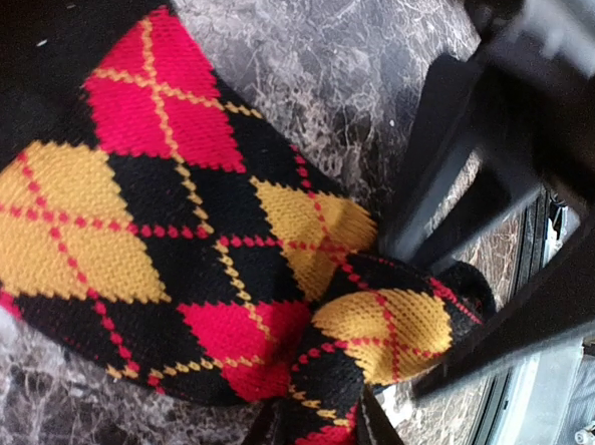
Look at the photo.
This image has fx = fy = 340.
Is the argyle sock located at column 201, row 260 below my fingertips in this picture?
no
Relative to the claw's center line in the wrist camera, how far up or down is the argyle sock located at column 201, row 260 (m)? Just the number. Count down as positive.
-0.046
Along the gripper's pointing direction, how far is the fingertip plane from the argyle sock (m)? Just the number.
0.006
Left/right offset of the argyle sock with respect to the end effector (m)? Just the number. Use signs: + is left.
+0.029
